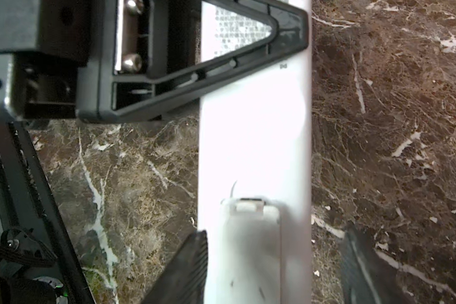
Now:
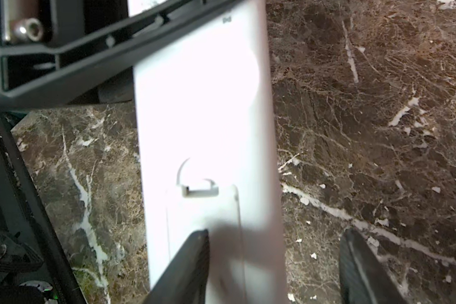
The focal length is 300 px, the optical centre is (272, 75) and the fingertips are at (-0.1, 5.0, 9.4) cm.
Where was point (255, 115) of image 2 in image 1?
[299, 146]
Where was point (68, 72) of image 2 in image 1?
[161, 99]
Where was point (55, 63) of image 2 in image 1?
[151, 91]
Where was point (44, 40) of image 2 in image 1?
[142, 71]
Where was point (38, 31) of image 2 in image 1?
[138, 63]
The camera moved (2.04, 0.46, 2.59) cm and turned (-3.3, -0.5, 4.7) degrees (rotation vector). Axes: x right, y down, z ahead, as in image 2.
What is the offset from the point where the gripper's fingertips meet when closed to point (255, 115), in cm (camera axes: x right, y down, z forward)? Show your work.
Same point in image 1: (299, 146)
Lens distortion: small
Without the rotation = (299, 146) rotated by (3.3, 0.5, -4.7) degrees = (306, 126)
Parallax in x = 306 - 255 = 51 px
Pixels from centre = 306 - 272 = 34 px
Depth = (focal length · move right - pixels from centre · move ahead) / parallax = (300 · 2.04 - 34 · 2.59) / 51 = (612 - 88.06) / 51 = 523.94 / 51 = 10.3 cm
Right of the camera = (x - centre x) · depth / focal length = (255 - 272) · 10.3 / 300 = -0.6 cm
Down from the camera = (y - centre y) · depth / focal length = (115 - 75) · 10.3 / 300 = 1.4 cm
Offset = (right, down, depth) - fingertips = (-0.6, 1.4, 10.3) - (-0.1, 5.0, 9.4) = (-0.5, -3.6, 0.9) cm
Between the fingers? no
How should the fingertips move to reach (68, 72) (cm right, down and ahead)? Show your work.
Same point in image 1: (161, 99)
Lens distortion: small
Without the rotation = (161, 99) rotated by (3.3, 0.5, -4.7) degrees = (166, 90)
Parallax in x = 166 - 68 = 98 px
Pixels from centre = 166 - 272 = -106 px
Depth = (focal length · move right - pixels from centre · move ahead) / parallax = (300 · 2.04 - (-106) · 2.59) / 98 = (612 - (-274.54)) / 98 = 886.54 / 98 = 9.0 cm
Right of the camera = (x - centre x) · depth / focal length = (68 - 272) · 9.0 / 300 = -6.1 cm
Down from the camera = (y - centre y) · depth / focal length = (72 - 75) · 9.0 / 300 = -0.1 cm
Offset = (right, down, depth) - fingertips = (-6.1, -0.1, 9.0) - (-0.1, 5.0, 9.4) = (-6.0, -5.1, -0.4) cm
Between the fingers? no
